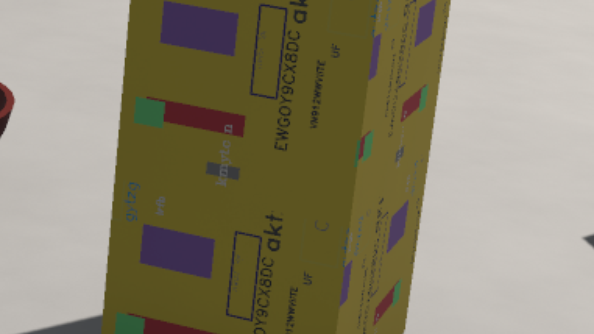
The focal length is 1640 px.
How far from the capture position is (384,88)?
0.445 meters

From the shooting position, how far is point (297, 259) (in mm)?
445

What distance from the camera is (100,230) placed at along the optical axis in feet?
1.981

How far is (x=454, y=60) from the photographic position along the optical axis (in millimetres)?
950

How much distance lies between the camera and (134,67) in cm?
44.6

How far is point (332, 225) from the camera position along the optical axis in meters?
0.439

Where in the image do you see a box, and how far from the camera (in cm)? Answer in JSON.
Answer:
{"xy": [279, 88], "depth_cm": 43.4}

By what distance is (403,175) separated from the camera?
491 mm
